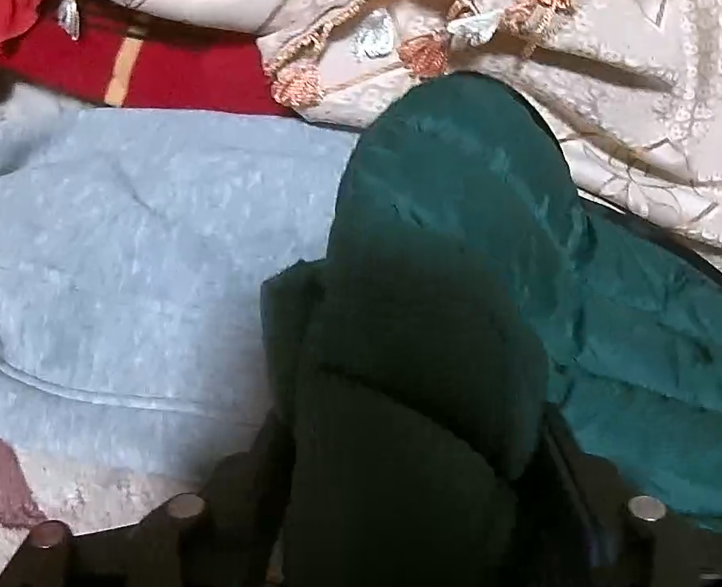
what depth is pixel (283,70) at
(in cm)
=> 23.0cm
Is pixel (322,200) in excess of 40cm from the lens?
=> no
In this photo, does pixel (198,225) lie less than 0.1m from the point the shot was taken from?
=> no
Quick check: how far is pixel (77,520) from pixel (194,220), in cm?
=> 13.1cm
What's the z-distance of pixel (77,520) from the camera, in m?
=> 0.142m
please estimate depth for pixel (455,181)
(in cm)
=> 12.6cm
